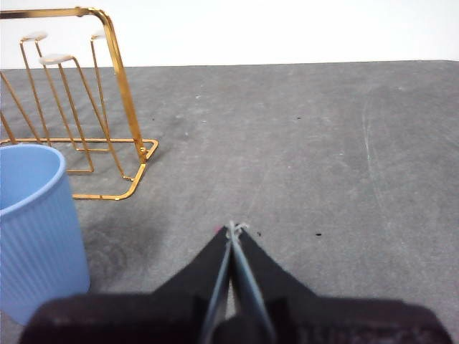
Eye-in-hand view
Input: How far forward of the tool tip is the ribbed blue cup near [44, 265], along the tool axis?
Output: about 5.1cm
Input: In the camera on the hand, the ribbed blue cup is how much up or down from the gripper center line?
Output: down: 5.5cm
Input: Identify whether the ribbed blue cup is left or right of the gripper in the image.
Output: left
